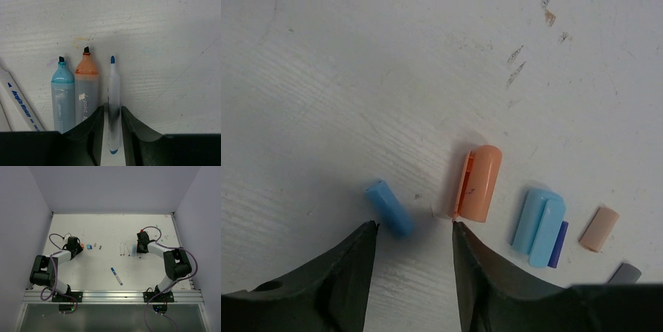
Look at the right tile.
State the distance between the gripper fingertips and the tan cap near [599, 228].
~12.9 cm.
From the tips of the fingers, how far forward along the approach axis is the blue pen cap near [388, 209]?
~0.7 cm.
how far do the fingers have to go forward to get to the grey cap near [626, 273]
~0.5 cm.
